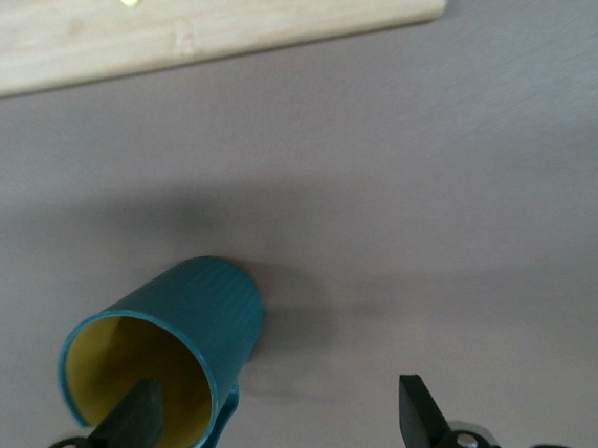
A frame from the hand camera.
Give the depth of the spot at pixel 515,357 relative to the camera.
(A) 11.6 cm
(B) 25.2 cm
B
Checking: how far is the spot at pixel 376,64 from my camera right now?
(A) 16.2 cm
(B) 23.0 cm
B
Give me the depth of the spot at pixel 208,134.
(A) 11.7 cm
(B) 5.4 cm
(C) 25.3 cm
C
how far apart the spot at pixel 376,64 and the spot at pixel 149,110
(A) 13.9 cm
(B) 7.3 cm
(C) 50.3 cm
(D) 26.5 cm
A
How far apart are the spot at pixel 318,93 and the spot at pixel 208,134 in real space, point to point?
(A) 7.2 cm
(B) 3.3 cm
A
